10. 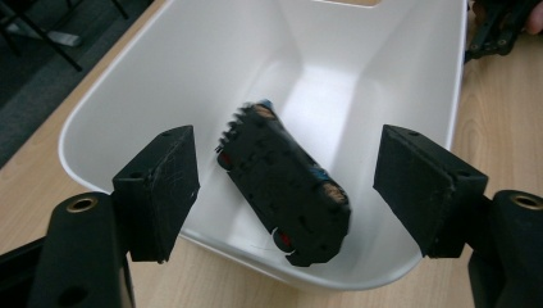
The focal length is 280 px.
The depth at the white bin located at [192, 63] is 24.4 cm.
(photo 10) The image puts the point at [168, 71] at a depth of 22.1 cm.
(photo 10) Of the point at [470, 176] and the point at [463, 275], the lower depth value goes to the point at [470, 176].
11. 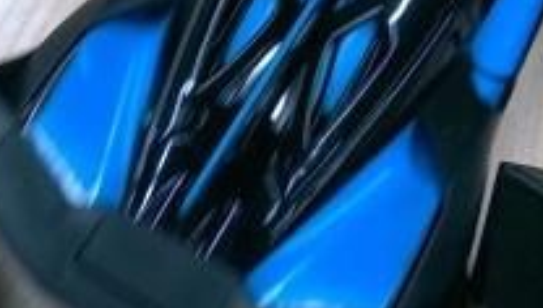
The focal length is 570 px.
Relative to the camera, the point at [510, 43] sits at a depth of 10.6 cm.
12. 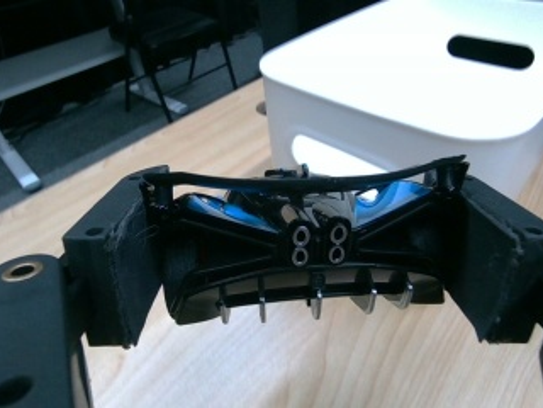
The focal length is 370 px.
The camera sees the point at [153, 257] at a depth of 9.3 cm.
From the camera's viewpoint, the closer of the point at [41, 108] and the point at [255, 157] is the point at [255, 157].
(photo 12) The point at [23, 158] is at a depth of 167.2 cm.
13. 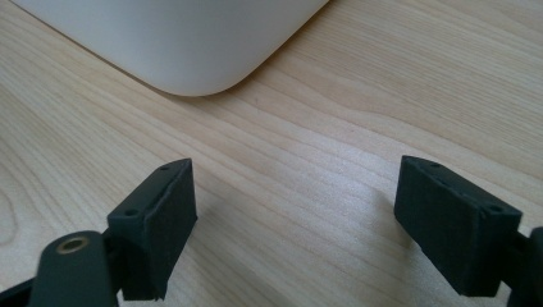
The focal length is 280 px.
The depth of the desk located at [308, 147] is 12.3 cm.
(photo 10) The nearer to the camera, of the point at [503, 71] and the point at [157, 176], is the point at [157, 176].
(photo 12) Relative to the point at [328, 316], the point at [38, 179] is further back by 122.5 cm.
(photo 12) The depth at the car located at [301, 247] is 8.8 cm.
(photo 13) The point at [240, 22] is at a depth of 11.5 cm.
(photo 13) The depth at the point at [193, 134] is 12.8 cm.
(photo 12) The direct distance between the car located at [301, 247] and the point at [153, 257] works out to 3.7 cm.
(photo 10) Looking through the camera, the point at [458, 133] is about 28.8 cm away.
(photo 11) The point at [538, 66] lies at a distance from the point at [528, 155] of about 2.2 cm.
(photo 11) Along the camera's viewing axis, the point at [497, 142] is 12.0 cm out.
